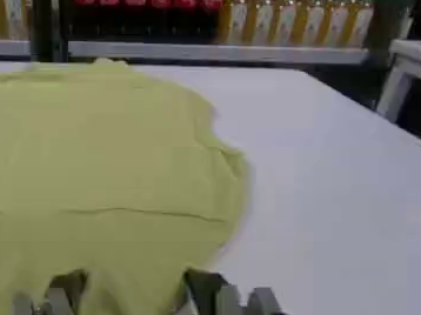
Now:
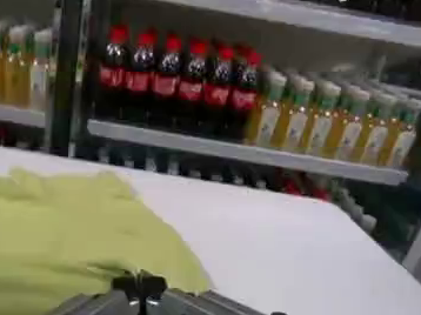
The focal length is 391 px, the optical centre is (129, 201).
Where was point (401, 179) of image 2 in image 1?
[362, 56]
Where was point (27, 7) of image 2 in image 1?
out of view
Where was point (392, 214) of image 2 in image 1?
[357, 93]
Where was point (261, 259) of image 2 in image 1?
[246, 108]
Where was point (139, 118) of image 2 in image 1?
[116, 32]
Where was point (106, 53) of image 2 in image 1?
out of view
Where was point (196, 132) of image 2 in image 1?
[172, 39]
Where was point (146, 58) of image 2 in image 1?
out of view
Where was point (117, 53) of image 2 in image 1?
out of view
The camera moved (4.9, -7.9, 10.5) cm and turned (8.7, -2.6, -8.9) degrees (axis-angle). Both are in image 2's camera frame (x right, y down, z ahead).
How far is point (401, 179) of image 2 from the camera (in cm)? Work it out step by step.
In image 1: (362, 56)
Lens distortion: small
Corrected for the turn = (362, 56) rotated by (-8.7, 2.6, 8.9) degrees = (393, 155)
Shift in y = 155 - 179 = -24 px
Pixels from centre = 155 - 201 = -46 px
Depth = (focal length * move down - pixels from centre * move ahead) / shift = (391 * (-7.9) - (-46) * 10.5) / (-24) = (-3088.9 - (-483)) / (-24) = -2605.9 / (-24) = 108.6 cm
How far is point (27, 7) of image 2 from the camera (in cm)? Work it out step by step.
In image 1: out of view, so can't triangulate
Estimated depth ~ 124.0 cm
